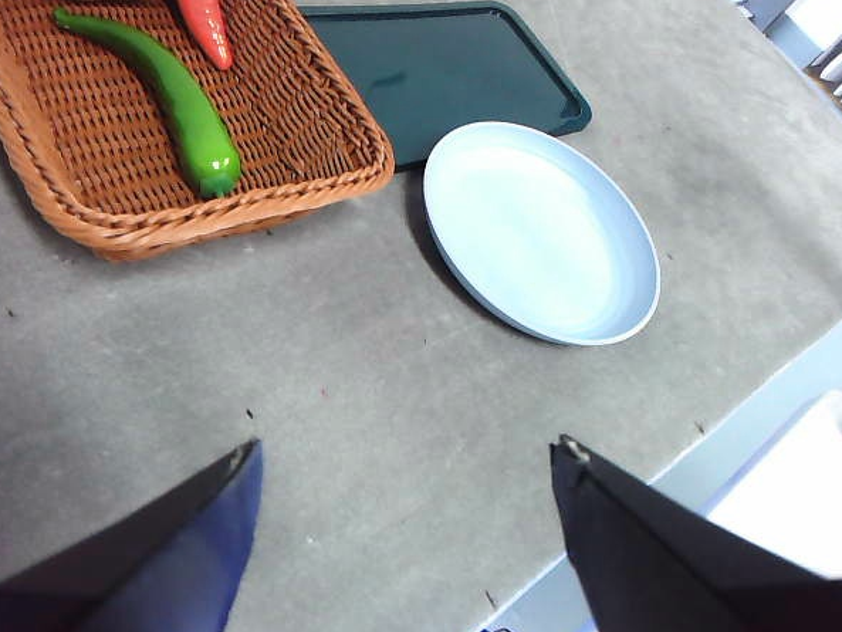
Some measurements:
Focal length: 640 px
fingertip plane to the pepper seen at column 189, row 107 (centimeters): 28.4
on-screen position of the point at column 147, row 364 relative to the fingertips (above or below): above
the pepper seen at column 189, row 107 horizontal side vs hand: left
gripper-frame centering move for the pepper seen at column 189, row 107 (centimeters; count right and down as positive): [-12.6, -6.0]
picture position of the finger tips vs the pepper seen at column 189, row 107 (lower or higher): lower
